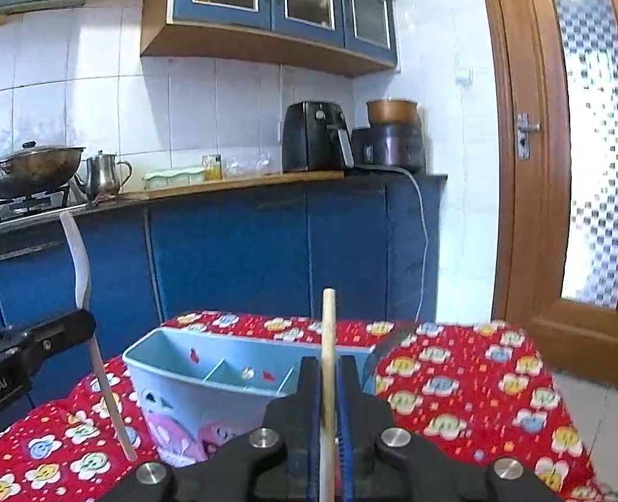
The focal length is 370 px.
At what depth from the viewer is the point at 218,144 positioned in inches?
54.32

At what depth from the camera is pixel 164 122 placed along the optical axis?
1225mm

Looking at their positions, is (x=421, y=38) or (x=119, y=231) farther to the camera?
(x=421, y=38)

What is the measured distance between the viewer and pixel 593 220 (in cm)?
106.6

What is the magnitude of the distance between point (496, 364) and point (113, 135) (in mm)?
1284

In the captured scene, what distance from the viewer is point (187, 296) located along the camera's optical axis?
853 millimetres

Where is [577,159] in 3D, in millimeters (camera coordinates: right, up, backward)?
(995, 363, -1071)

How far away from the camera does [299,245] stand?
1071mm

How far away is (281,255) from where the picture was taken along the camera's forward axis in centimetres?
103.0

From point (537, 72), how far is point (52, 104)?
1.760 m

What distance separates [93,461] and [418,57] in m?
1.795

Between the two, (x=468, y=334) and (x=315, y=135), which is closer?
(x=468, y=334)

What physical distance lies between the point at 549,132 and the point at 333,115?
0.844 metres

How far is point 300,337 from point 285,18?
3.761 feet

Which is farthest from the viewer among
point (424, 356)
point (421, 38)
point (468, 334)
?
point (421, 38)

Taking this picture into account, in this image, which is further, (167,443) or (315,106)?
(315,106)

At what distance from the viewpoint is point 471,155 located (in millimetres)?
1414

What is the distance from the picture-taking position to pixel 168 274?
81.5 centimetres

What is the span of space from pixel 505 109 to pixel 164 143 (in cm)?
132.0

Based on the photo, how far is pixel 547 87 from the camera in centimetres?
109.1

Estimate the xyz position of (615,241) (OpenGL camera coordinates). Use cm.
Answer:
(112.6, 5.6, -100.5)

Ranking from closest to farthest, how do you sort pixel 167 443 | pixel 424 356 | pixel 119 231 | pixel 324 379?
pixel 324 379 < pixel 167 443 < pixel 424 356 < pixel 119 231

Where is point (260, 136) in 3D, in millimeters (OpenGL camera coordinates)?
(-208, 487, -1499)
